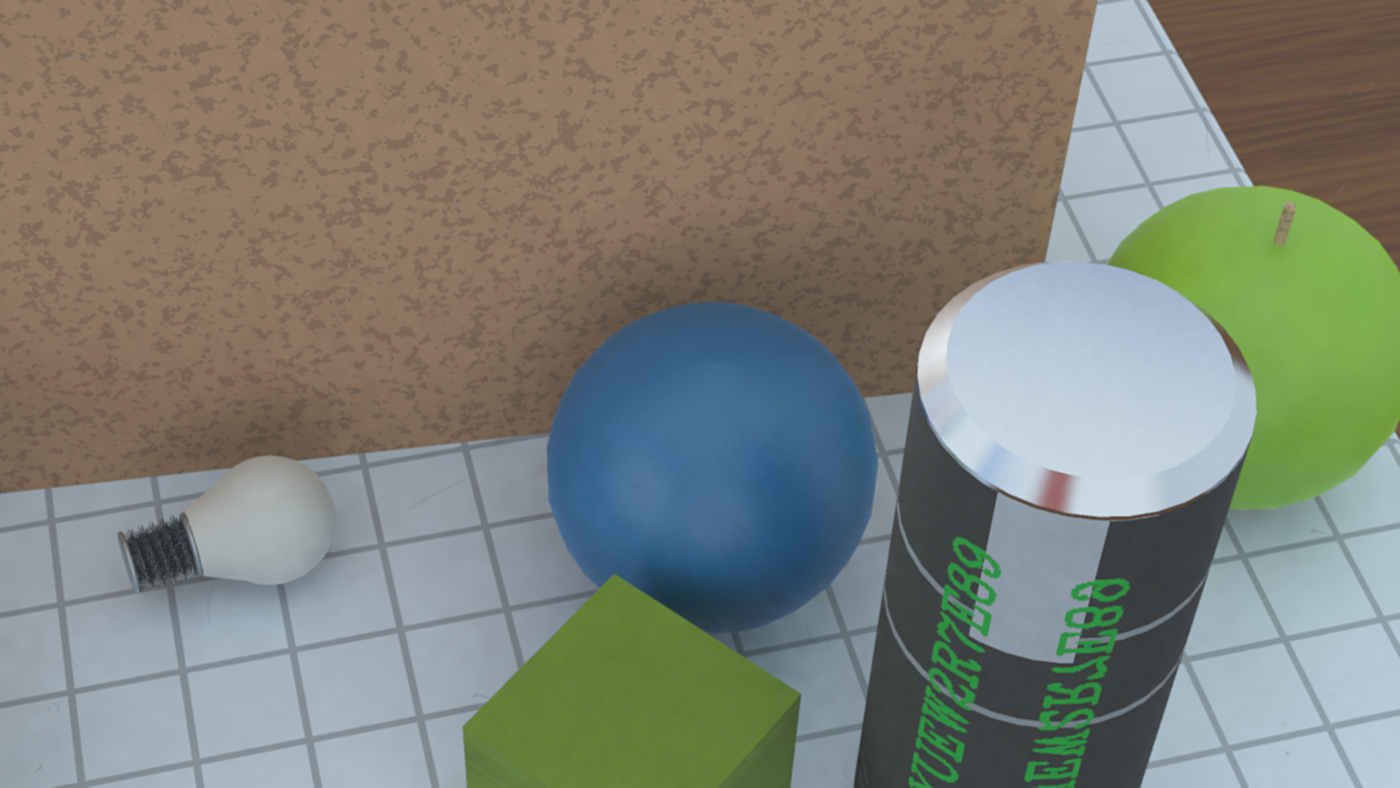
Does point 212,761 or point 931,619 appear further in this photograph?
point 212,761

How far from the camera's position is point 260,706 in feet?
1.62

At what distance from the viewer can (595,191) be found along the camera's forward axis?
491 mm

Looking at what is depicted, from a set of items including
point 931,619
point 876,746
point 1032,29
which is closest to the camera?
point 931,619

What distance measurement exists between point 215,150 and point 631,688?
0.421 ft

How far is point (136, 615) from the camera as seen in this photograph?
509 millimetres

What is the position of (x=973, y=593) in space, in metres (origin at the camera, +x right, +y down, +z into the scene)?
(0.044, 0.032, 0.392)

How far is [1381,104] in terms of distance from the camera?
187.0 centimetres

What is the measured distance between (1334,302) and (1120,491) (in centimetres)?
14.5

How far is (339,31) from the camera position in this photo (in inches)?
17.66

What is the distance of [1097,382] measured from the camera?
0.38 m

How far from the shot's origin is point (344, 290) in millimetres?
499

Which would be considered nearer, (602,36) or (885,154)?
(602,36)

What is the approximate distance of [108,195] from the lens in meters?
0.47

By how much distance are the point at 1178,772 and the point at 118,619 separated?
8.58 inches

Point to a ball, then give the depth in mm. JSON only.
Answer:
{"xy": [713, 464], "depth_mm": 463}

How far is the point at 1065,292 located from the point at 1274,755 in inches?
5.81

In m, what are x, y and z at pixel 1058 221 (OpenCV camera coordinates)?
(0.086, -0.042, 0.593)
